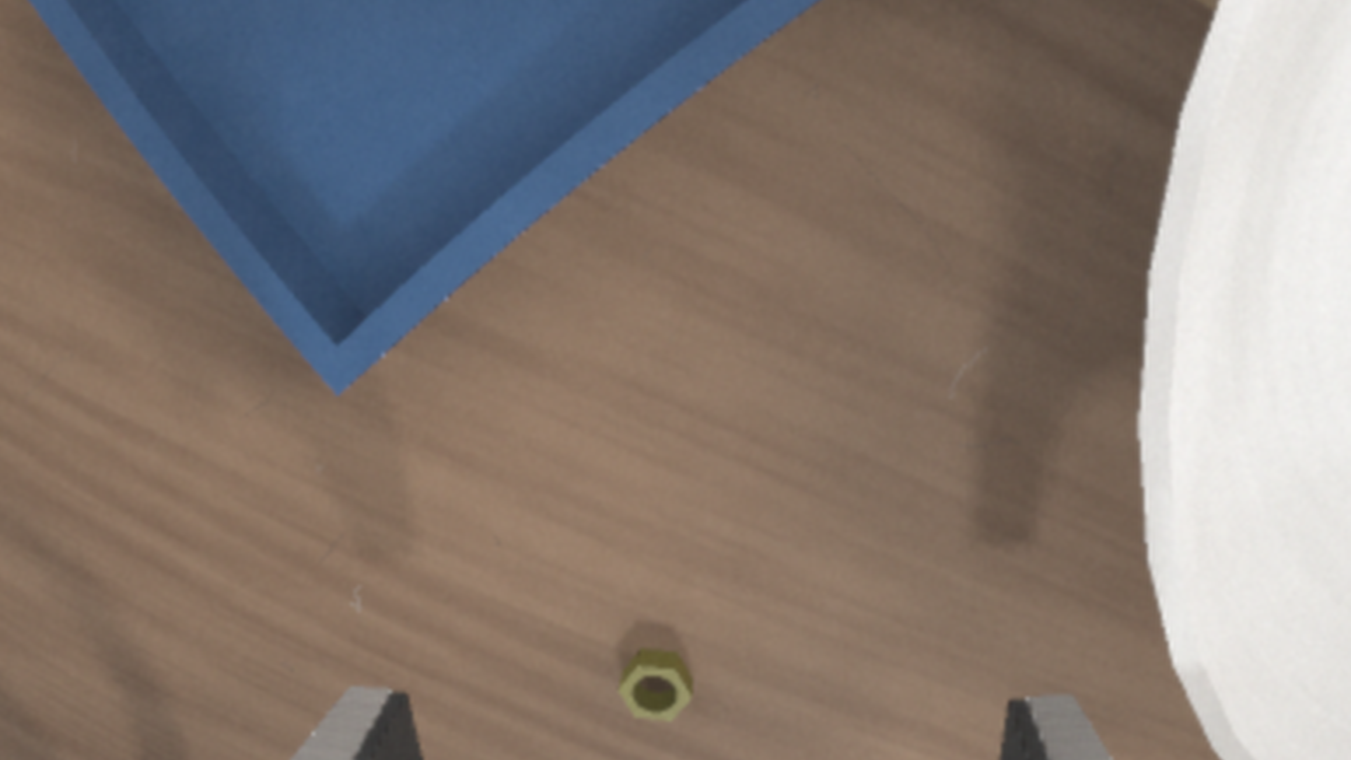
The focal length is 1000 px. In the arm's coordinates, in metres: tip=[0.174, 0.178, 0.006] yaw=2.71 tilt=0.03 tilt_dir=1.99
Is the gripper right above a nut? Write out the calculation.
Nut: pixel (656, 702)
Where the gripper would land: (711, 648)
Offset right in the image ≈ -0.009 m
Offset up in the image ≈ -0.009 m
Image right, in the arm's axes = (cos(yaw), sin(yaw)) = (cos(2.71), sin(2.71)) = (-0.908, 0.418)
Image up, in the arm's axes = (-sin(yaw), cos(yaw)) = (-0.418, -0.908)
Move = offset right × image right + offset up × image up = -0.009 × (-0.908, 0.418) + (-0.009) × (-0.418, -0.908) = (0.012, 0.004) m
Goal = tip + move = (0.174, 0.178) + (0.012, 0.004) = (0.186, 0.182) m
Length of the move = √(0.012² + 0.004²) = 0.013 m
Lined up (within 0.02 m)? 0.013 < 0.02, so yes
